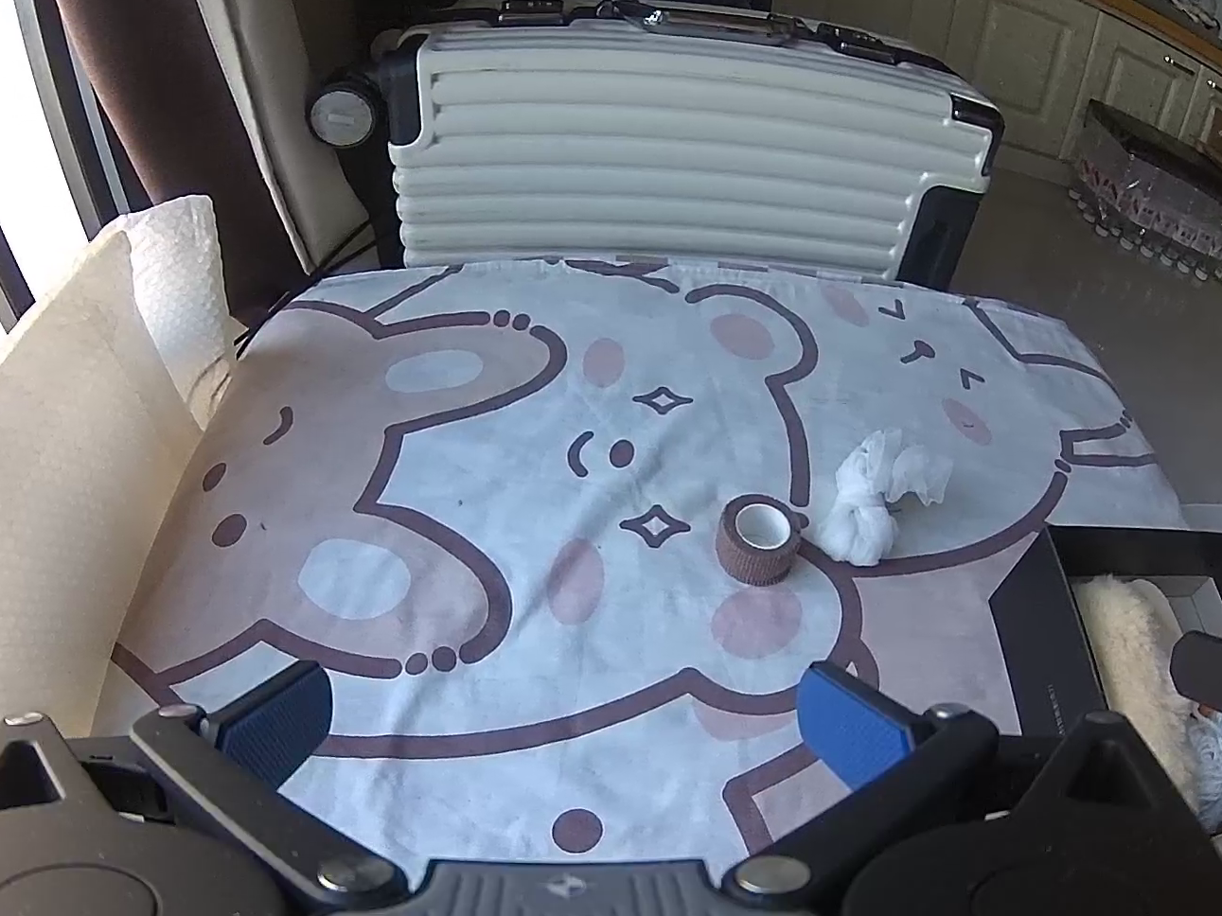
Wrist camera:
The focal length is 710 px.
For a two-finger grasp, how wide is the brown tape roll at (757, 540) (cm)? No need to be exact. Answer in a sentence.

The brown tape roll at (757, 540) has a width of 4cm.

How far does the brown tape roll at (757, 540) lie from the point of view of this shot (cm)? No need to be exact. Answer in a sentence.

The distance between the lens and the brown tape roll at (757, 540) is 37cm.

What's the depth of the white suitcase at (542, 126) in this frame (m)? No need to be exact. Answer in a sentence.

The camera is separated from the white suitcase at (542, 126) by 0.46m.

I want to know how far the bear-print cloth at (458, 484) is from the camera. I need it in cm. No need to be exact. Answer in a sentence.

From the lens, the bear-print cloth at (458, 484) is about 41cm away.

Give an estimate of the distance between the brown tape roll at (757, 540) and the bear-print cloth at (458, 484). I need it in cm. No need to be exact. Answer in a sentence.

From the brown tape roll at (757, 540) to the bear-print cloth at (458, 484) it is 17cm.

